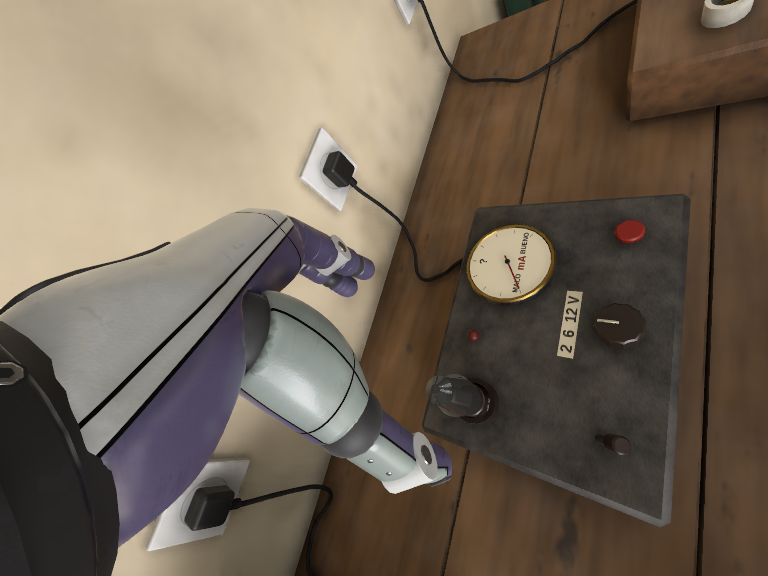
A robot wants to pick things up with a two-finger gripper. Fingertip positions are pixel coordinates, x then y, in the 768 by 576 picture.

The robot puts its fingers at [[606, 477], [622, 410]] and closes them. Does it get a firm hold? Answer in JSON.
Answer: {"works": true}

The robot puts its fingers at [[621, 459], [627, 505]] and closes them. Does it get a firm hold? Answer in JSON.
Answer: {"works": false, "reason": "finger_hits_object"}

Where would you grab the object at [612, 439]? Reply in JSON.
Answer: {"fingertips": [[609, 420], [625, 469]]}

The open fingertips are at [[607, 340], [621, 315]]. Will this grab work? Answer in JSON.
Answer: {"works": false, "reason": "too_narrow"}

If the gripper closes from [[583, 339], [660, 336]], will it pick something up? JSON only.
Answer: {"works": true}

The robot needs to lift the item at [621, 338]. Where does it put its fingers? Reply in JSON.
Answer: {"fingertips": [[581, 325], [659, 332]]}

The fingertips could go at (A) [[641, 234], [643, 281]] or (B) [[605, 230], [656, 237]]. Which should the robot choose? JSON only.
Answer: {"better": "B", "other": "finger_hits_object"}

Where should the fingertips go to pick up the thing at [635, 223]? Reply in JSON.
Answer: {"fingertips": [[602, 236], [658, 234]]}

